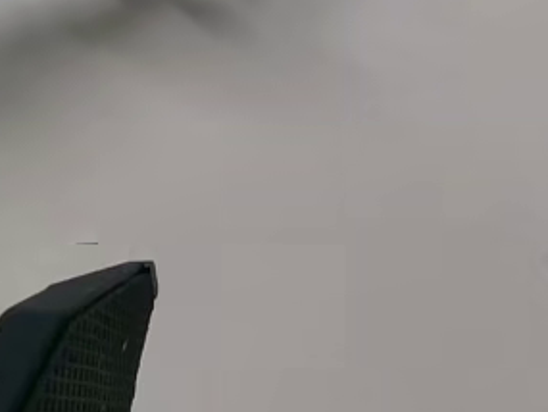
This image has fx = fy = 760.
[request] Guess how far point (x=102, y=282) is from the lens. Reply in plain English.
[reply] 0.088 m.
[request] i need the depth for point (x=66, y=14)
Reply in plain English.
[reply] 0.369 m.
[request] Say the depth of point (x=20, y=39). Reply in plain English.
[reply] Somewhere near 0.356 m.
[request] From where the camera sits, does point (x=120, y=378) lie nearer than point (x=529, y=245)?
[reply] Yes
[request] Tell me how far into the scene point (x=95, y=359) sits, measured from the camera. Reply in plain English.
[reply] Its depth is about 0.081 m.
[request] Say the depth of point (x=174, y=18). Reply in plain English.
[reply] 0.356 m, roughly.
